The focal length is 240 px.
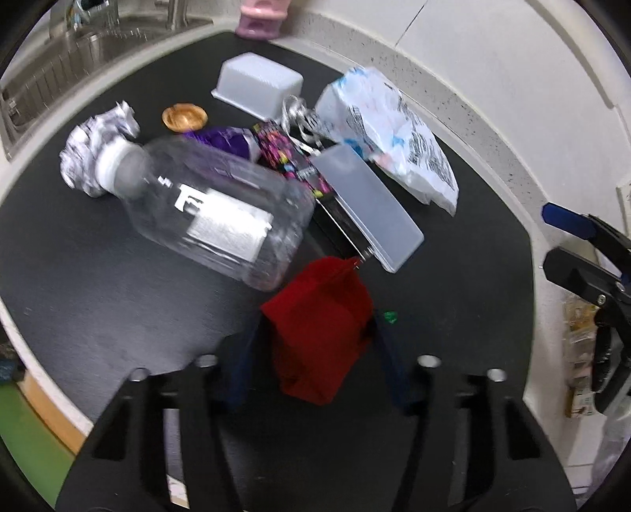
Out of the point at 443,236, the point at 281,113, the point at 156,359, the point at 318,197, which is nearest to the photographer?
the point at 156,359

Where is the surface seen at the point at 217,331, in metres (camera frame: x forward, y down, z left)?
(0.124, 0.043, 0.055)

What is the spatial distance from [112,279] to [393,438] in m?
0.21

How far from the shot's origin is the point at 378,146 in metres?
0.15

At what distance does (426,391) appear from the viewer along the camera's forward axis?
6.5 cm

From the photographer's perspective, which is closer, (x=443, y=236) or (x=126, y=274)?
(x=126, y=274)

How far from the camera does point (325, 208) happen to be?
15.7cm

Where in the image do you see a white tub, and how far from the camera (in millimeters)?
(258,85), 164 millimeters

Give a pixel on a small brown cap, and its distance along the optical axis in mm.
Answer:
(184, 117), 153 mm

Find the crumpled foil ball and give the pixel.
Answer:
(95, 154)

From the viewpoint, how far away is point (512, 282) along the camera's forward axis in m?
0.24

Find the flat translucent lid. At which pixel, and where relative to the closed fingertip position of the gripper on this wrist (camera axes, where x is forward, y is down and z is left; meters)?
[367, 213], offset (0.043, -0.066, -0.039)

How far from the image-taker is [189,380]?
0.210 feet

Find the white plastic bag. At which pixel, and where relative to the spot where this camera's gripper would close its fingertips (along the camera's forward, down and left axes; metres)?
[391,134], offset (0.020, -0.121, -0.054)

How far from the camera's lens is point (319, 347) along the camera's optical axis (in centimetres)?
9.0

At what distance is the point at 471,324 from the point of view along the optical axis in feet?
0.63

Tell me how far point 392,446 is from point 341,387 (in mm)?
68

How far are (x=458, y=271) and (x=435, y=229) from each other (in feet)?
0.15

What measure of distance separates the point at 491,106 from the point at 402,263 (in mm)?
337

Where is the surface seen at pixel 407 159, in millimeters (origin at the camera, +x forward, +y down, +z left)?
(152, -67, -65)

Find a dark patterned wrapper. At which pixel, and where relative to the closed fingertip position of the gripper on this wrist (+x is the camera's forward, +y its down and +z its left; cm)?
(284, 158), offset (2.4, -10.1, 2.0)

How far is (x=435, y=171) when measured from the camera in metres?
0.17

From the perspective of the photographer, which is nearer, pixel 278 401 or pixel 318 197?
pixel 278 401
